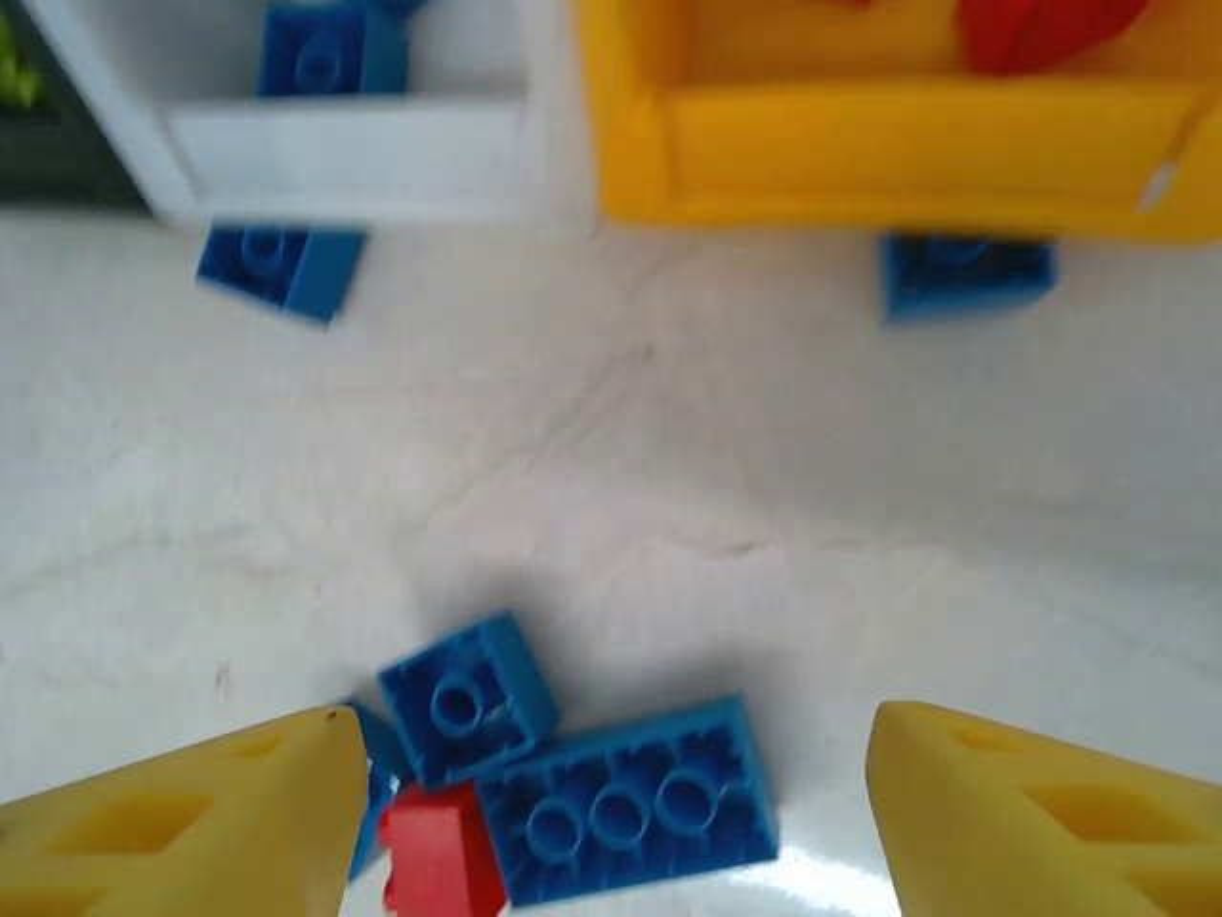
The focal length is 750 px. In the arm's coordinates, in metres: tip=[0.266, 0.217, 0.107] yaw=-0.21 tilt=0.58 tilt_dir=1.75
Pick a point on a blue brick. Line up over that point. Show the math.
Blue brick: at (646, 801)
Going straight down, the gripper lands at: (705, 630)
Error right in the image ≈ -0.011 m
Error up in the image ≈ -0.035 m
Image right, in the arm's axes = (cos(yaw), sin(yaw)) = (cos(-0.21), sin(-0.21)) = (0.978, -0.208)
Image up, in the arm's axes = (-sin(yaw), cos(yaw)) = (0.208, 0.978)
Move = error right · image right + error up · image up = -0.011 · (0.978, -0.208) + (-0.035) · (0.208, 0.978) = (-0.018, -0.032) m
Target = tip + move = (0.266, 0.217) + (-0.018, -0.032) = (0.248, 0.185) m
Distance to move = √((-0.018)² + (-0.032)²) = 0.037 m
Lined up before moving (within 0.02 m)? 0.037 ≥ 0.02, so no
